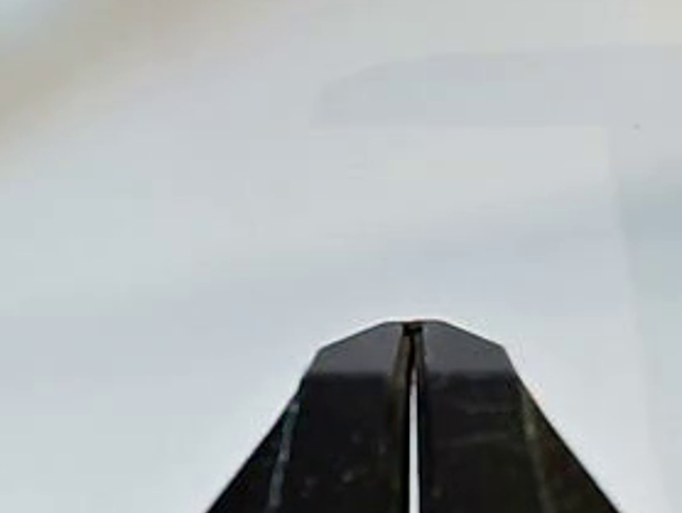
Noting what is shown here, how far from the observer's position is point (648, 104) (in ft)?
0.557

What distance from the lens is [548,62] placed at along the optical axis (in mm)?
193

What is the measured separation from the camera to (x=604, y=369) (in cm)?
12.8

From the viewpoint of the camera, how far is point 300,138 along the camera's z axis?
0.687 feet

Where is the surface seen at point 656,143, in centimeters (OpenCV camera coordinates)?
(7.0, -2.5, 16.1)

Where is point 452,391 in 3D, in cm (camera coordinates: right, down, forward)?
(1.2, 1.4, 7.7)

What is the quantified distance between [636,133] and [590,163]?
1.3cm

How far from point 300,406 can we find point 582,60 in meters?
0.147

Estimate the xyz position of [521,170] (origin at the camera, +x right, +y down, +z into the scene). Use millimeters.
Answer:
(42, -20, 170)

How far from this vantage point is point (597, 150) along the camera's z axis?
166 mm

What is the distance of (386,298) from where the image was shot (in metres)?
0.158

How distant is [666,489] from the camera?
110 mm

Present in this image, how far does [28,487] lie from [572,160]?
13.6 cm

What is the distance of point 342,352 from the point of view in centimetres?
8.7

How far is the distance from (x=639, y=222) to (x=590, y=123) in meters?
0.035

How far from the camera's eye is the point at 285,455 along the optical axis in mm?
70
